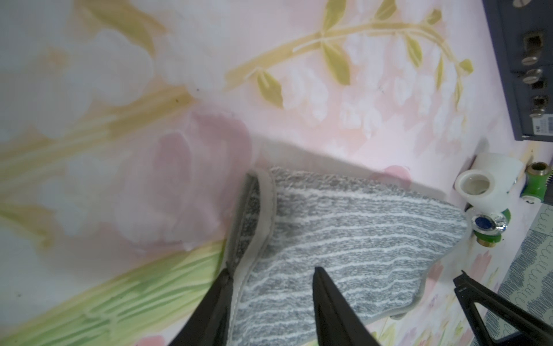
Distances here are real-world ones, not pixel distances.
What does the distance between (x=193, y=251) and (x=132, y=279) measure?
0.099ft

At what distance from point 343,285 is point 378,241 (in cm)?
4.6

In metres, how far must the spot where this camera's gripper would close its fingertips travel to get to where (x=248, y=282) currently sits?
0.025

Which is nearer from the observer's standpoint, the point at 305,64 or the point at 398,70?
the point at 305,64

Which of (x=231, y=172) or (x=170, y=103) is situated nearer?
(x=170, y=103)

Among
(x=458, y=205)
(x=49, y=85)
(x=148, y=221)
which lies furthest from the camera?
(x=458, y=205)

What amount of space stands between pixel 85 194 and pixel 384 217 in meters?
0.185

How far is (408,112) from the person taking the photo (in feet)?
0.546

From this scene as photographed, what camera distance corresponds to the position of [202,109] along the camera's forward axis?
0.095 m

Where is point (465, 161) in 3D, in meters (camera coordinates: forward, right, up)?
(0.238, 0.236, 0.008)

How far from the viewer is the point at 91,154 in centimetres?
8.0

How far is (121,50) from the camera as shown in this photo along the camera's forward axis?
7.7cm

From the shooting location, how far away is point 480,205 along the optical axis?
0.227 m

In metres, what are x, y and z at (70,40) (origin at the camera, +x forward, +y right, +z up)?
(0.070, -0.074, 0.044)

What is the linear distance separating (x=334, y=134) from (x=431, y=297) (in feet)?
1.071

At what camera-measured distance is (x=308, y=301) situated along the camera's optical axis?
5.47 inches

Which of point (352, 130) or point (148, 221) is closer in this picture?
point (148, 221)

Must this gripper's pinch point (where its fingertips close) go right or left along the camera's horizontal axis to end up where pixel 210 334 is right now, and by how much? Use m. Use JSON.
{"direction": "left", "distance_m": 0.021}

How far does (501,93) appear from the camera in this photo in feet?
0.785

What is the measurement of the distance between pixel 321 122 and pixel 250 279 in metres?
0.101

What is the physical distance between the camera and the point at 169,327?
0.114 metres

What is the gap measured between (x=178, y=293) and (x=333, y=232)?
0.334 feet

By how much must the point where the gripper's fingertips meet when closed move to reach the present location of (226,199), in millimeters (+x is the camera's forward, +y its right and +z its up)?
(16, -27, 34)

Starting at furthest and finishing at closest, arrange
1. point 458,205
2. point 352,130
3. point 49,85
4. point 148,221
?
point 458,205 → point 352,130 → point 148,221 → point 49,85

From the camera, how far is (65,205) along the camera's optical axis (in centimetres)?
8.0

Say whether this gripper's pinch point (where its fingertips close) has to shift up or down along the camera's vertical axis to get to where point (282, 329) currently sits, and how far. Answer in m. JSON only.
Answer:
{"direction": "down", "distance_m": 0.059}

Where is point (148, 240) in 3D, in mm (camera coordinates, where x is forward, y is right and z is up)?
(98, -63, -34)
